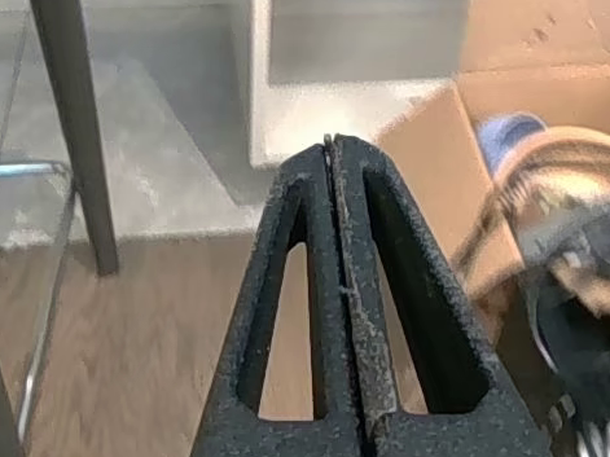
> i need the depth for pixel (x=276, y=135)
110.4 cm.
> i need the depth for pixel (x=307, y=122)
111.5 cm.
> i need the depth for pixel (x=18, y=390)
91.4 cm.
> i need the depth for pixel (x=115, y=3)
151.2 cm.
